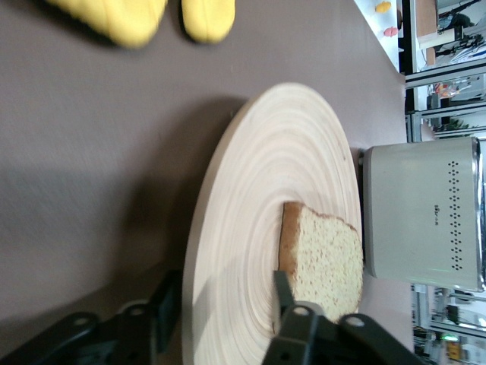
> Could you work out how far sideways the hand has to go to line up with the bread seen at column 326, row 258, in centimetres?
Right: 8.9 cm.
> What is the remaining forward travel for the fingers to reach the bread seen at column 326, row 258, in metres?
0.119 m.
